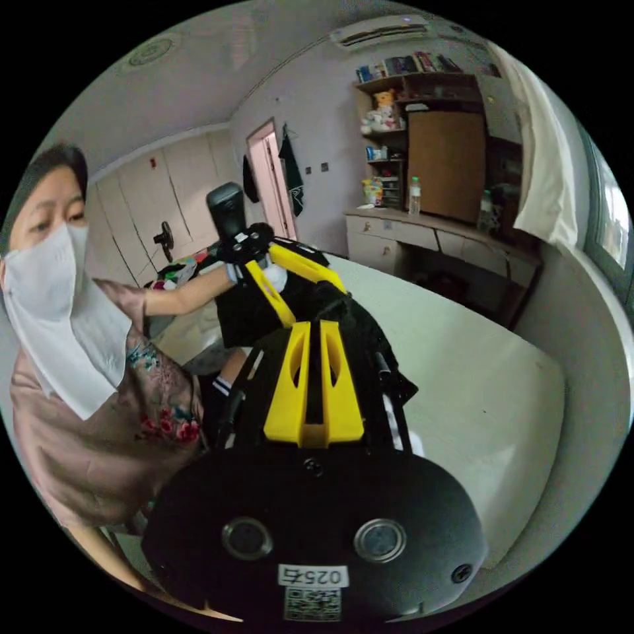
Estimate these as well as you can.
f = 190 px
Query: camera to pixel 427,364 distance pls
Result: I'd estimate 1.0 feet.
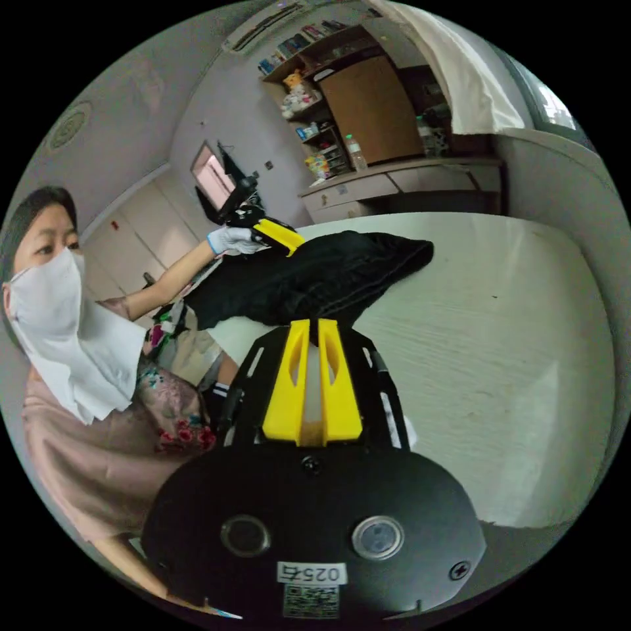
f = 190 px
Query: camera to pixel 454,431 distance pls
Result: I'd estimate 0.4 feet.
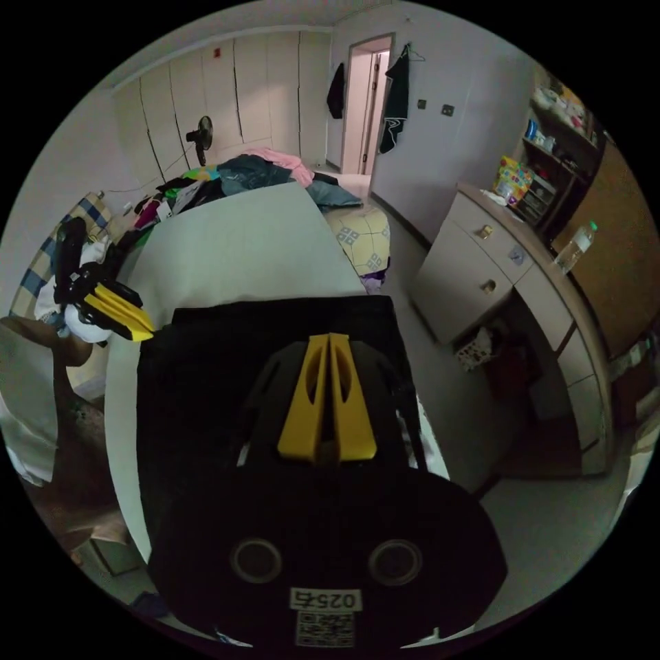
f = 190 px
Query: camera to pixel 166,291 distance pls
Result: I'd estimate 1.0 feet.
